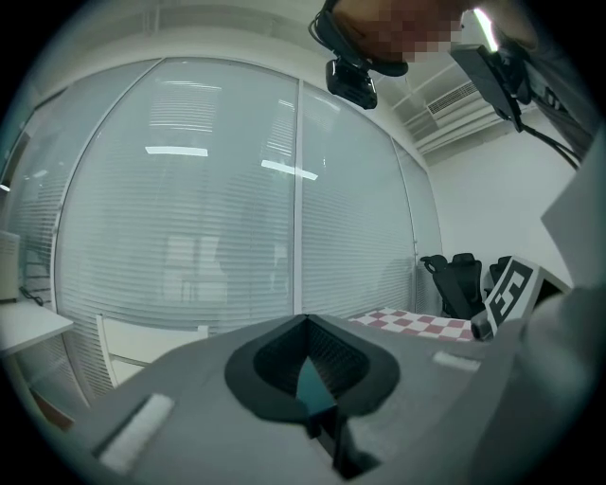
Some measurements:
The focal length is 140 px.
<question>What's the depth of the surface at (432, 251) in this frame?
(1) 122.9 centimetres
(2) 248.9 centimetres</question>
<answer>1</answer>
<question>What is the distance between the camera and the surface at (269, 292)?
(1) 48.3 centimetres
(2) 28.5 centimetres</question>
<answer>1</answer>
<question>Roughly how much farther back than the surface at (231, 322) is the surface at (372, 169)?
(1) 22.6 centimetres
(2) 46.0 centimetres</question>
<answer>2</answer>
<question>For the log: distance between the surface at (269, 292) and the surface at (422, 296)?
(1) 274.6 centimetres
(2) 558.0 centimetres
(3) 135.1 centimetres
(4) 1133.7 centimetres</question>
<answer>3</answer>
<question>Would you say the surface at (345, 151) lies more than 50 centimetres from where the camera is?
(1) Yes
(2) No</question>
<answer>1</answer>
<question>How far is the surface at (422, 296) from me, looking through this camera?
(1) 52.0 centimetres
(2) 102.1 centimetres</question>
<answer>2</answer>
